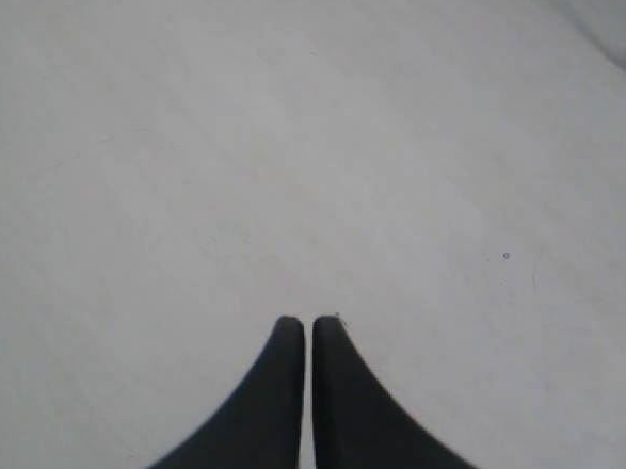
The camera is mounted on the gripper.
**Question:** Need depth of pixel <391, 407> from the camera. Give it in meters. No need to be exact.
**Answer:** Around 0.08 m.

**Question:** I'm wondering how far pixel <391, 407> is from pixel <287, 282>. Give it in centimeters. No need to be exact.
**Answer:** Around 26 cm.

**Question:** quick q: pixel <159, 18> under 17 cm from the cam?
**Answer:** No

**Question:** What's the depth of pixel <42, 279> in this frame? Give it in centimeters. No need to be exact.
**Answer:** Maybe 32 cm.

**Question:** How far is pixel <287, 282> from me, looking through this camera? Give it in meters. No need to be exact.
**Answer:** Close to 0.34 m.

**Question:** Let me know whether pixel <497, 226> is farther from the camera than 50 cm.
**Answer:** No

